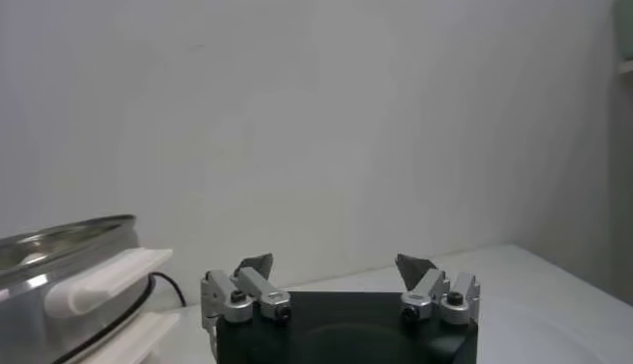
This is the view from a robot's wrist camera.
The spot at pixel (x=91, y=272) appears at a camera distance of 239 mm.
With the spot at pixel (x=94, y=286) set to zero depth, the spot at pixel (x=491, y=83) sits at 344 mm.
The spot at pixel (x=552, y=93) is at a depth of 573 mm.
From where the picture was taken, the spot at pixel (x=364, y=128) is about 575 mm away.
